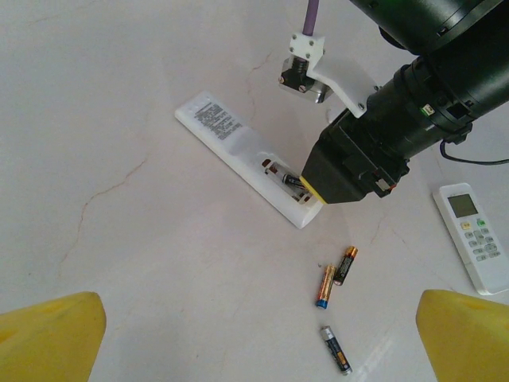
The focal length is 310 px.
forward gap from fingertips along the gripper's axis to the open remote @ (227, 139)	245 mm
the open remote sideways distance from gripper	32 mm left
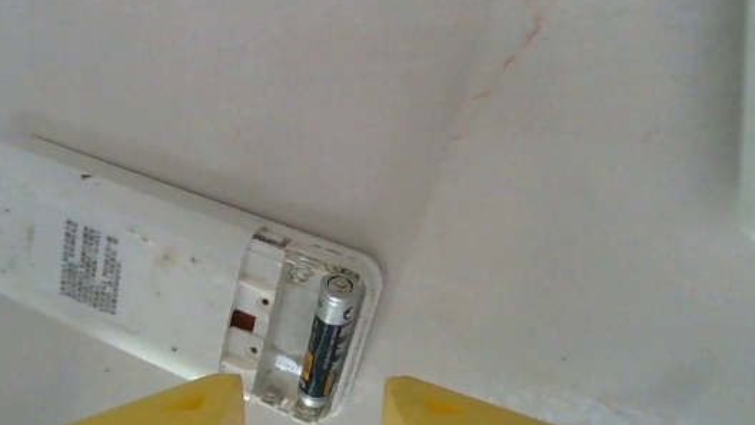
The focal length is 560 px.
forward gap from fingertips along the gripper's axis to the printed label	71 mm
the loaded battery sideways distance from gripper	4 mm right
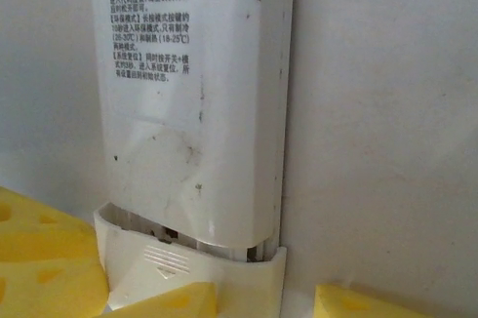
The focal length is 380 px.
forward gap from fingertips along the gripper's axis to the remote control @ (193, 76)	10 mm
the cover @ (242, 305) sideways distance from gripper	5 mm left
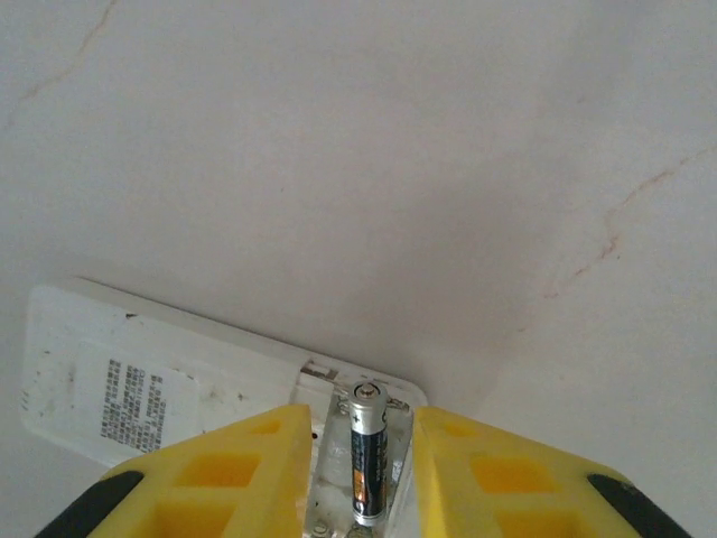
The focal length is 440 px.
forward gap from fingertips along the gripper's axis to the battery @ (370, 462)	8 mm
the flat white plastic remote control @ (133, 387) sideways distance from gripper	66 mm left
